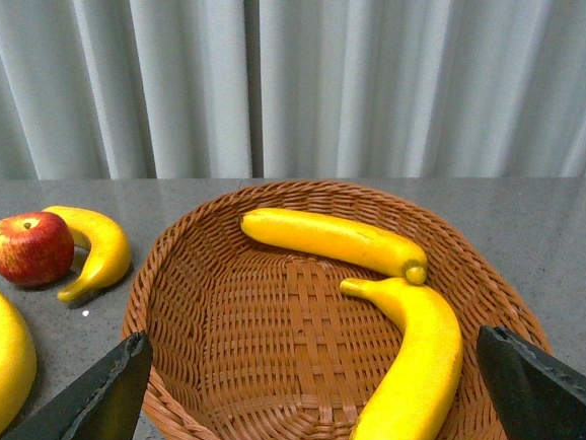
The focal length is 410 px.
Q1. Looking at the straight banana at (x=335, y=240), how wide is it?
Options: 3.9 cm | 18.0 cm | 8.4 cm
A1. 3.9 cm

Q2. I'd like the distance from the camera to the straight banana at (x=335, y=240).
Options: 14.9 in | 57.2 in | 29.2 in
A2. 14.9 in

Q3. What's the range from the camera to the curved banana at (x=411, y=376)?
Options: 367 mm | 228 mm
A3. 228 mm

